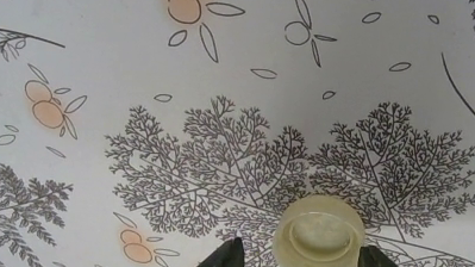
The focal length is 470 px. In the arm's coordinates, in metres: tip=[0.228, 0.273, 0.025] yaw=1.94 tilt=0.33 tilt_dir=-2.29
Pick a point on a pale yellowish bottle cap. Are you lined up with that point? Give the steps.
Pale yellowish bottle cap: at (318, 241)
Spot straight below the gripper: (306, 231)
Gap right in the picture: about 0.004 m
Gap up in the picture: about -0.004 m
Picture right, in the arm's axes = (cos(yaw), sin(yaw)) = (cos(1.94), sin(1.94)) = (-0.361, 0.933)
Picture up, in the arm's axes = (-sin(yaw), cos(yaw)) = (-0.933, -0.361)
Move = gap right * picture right + gap up * picture up = 0.004 * (-0.361, 0.933) + (-0.004) * (-0.933, -0.361) = (0.002, 0.005) m
Target = tip + move = (0.228, 0.273) + (0.002, 0.005) = (0.230, 0.278) m
Length of the move = sqrt(0.002^2 + 0.005^2) = 0.005 m
Lined up (within 0.02 m)? 0.005 < 0.02, so yes
